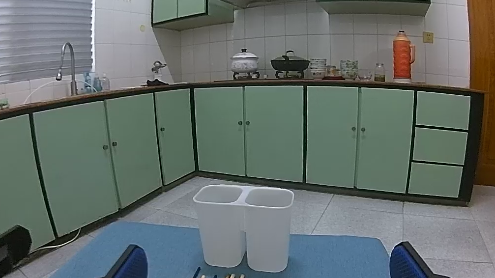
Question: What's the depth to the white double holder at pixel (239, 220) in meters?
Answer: 0.451 m

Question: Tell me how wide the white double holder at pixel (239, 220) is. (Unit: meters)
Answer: 0.142 m

